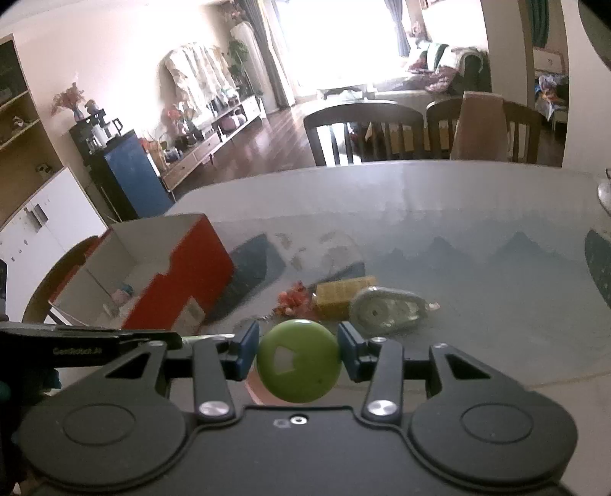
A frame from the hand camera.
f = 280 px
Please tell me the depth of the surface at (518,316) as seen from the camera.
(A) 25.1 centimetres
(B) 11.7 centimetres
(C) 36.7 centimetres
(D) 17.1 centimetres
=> A
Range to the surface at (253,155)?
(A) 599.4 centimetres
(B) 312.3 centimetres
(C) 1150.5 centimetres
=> B
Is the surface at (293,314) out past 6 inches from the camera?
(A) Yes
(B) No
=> A
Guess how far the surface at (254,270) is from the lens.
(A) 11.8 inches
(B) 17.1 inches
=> B
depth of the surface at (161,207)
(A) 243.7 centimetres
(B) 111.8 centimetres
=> A
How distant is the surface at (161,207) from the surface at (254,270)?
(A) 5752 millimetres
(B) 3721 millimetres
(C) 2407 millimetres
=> C
